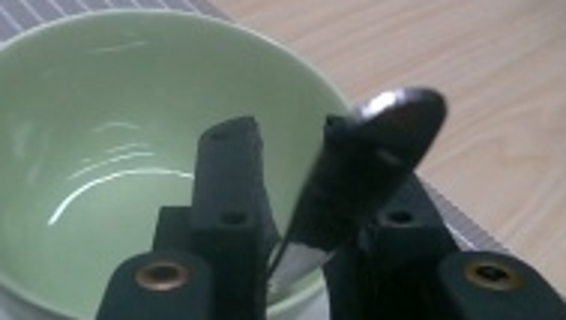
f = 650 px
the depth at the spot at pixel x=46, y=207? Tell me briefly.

Around 0.216 metres.

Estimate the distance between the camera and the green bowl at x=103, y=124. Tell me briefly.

Roughly 0.226 metres from the viewpoint.

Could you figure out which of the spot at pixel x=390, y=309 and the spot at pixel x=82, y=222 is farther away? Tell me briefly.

The spot at pixel x=82, y=222, I'd say.

